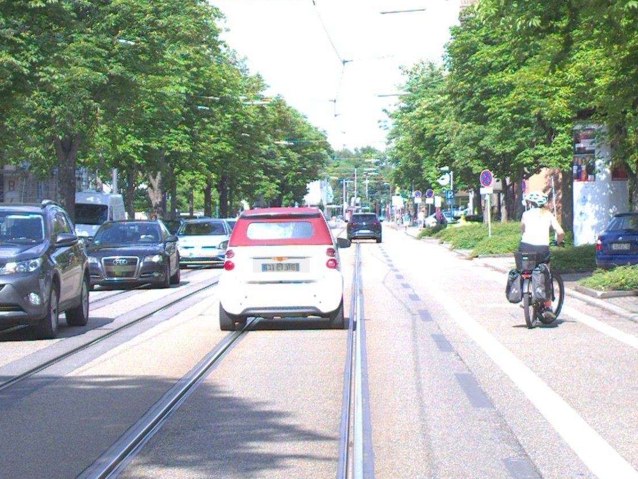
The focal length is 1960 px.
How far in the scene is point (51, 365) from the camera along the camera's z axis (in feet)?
63.6

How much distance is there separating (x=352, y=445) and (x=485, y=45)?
59395 mm

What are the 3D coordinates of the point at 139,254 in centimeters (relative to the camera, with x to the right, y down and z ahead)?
(-358, 29, 3923)

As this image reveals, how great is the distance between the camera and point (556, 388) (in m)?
16.7

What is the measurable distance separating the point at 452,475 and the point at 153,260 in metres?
28.2

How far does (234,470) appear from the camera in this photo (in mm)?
11501

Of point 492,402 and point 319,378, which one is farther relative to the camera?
point 319,378

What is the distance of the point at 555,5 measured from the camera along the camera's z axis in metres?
38.1

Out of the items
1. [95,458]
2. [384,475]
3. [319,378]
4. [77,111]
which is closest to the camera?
[384,475]

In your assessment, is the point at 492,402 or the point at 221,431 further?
the point at 492,402

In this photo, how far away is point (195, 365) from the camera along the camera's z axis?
62.9 ft

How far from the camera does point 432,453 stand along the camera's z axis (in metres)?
12.3

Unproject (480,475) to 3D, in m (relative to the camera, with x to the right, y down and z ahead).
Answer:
(0.93, 1.35, 11.32)

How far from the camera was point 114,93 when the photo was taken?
205 ft

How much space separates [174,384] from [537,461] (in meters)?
5.65

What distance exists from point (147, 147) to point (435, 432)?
221 ft

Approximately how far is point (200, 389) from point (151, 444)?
12.2ft

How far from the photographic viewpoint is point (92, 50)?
196 ft

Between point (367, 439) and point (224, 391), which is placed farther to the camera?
point (224, 391)

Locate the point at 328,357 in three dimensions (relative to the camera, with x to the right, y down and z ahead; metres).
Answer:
(0.10, 1.19, 20.11)

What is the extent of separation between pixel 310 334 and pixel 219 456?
1140 centimetres

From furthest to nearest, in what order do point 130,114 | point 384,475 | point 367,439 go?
point 130,114 → point 367,439 → point 384,475

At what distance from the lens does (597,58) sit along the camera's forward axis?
4844 centimetres
